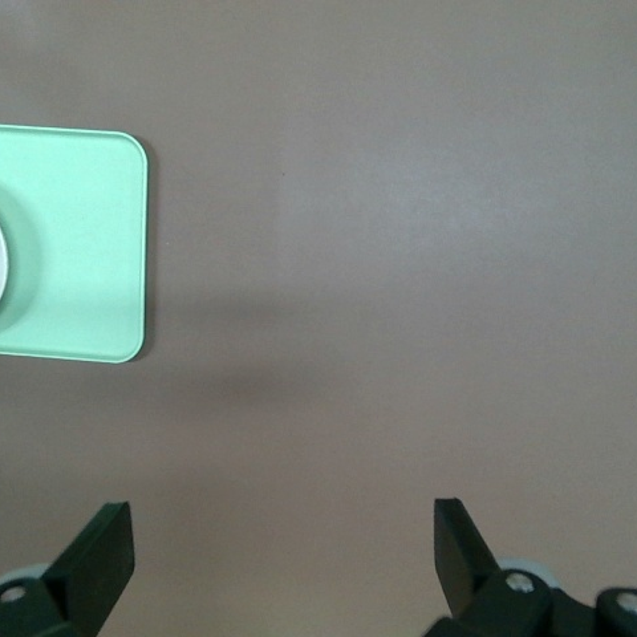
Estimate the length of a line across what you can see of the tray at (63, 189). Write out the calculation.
True span ~ 26.7 cm
Edges: (8, 353), (23, 126)
Span in the image = sqrt((23 - 8)**2 + (353 - 126)**2) = 227 px
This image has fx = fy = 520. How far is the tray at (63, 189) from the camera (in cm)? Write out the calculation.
Depth = focal length * true span / span in the image = 520 * 26.7 / 227 = 61.2 cm
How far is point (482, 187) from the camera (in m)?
0.57
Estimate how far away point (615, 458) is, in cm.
61.3
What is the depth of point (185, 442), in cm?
63.4
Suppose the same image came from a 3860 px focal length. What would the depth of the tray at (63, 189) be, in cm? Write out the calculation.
Depth = focal length * true span / span in the image = 3860 * 26.7 / 227 = 454.0 cm
